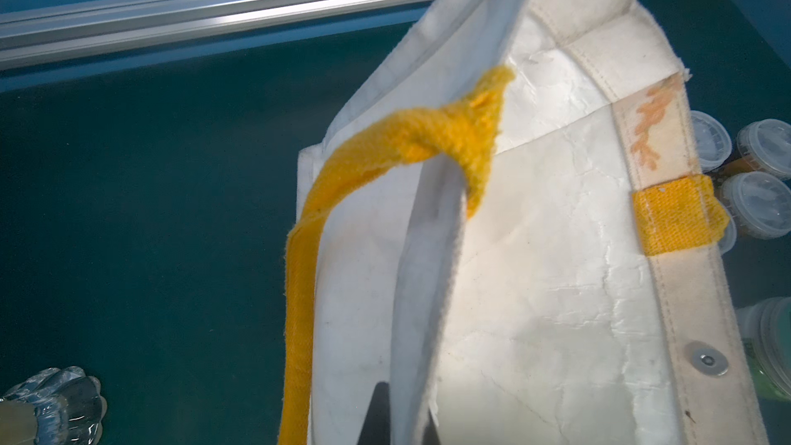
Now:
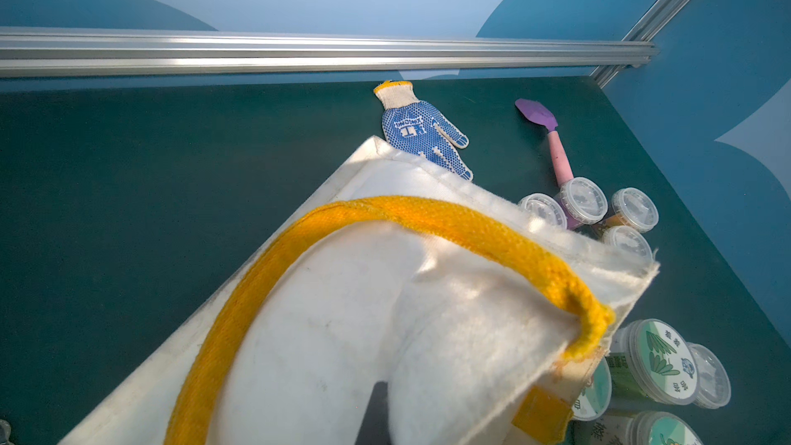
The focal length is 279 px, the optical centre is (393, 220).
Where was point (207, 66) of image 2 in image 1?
[232, 23]
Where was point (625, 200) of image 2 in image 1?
[759, 137]
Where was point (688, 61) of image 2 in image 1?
out of view
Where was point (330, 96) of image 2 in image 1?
[365, 43]
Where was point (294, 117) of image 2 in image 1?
[327, 72]
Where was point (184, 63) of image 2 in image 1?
[209, 23]
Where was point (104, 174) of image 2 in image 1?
[152, 149]
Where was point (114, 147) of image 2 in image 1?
[159, 122]
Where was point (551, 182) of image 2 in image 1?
hidden
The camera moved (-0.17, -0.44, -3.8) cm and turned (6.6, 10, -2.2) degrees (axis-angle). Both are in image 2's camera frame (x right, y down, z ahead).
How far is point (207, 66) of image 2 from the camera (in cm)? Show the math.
In image 1: (232, 23)
Lens distortion: small, but non-square pixels can throw off triangulation
Estimated depth: about 34.1 cm
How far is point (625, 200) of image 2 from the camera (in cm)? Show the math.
In image 1: (759, 137)
Lens distortion: small
With the camera's turn undone = (759, 137) rotated by (-6.6, -10, 2.2) degrees = (646, 193)
Disparity in x = 646 - 625 = 21 px
Pixels from centre = 646 - 393 = 253 px
Depth = (focal length * move right - pixels from centre * move ahead) / disparity = (279 * (-0.17) - 253 * (-3.8)) / 21 = (-47.43 - (-961.4)) / 21 = 913.97 / 21 = 43.5 cm
